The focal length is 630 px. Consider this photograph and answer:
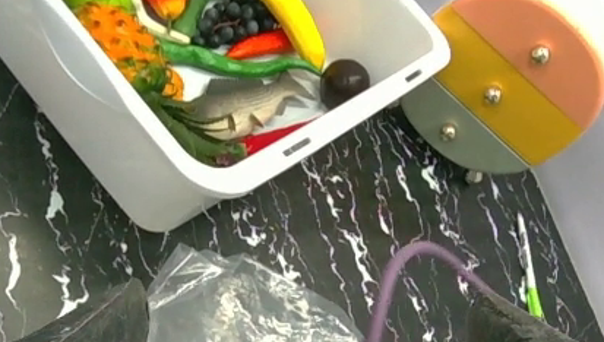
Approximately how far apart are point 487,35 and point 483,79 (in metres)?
0.054

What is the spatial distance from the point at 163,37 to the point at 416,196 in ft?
1.179

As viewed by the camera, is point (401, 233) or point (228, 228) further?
point (401, 233)

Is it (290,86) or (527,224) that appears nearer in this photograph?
(290,86)

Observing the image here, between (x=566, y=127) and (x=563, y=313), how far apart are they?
26.2cm

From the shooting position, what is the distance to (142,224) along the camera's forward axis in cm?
56.0

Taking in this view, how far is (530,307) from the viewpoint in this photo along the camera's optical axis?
31.50 inches

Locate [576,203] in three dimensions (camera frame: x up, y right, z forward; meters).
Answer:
(-0.051, 0.421, 0.956)

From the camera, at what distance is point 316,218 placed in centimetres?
69.3

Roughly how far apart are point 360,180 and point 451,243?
14.3 centimetres

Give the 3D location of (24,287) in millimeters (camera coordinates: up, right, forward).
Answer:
(-92, -217, 492)

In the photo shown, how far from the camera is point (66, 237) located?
0.533 metres

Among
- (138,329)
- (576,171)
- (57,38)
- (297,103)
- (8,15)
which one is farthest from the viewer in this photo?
(576,171)

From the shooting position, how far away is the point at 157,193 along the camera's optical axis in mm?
518

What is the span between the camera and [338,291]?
65.3 cm

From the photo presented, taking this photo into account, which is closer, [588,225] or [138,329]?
[138,329]

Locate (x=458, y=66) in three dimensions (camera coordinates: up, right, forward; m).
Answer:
(0.124, 0.188, 0.765)

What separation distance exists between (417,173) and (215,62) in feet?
0.982

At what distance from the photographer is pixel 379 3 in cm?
75.9

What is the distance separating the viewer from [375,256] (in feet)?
2.323

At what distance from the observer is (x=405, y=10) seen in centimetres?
74.4

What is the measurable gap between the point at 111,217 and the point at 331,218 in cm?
24.5

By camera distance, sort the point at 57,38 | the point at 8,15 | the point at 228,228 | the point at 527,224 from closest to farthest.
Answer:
the point at 57,38 → the point at 8,15 → the point at 228,228 → the point at 527,224
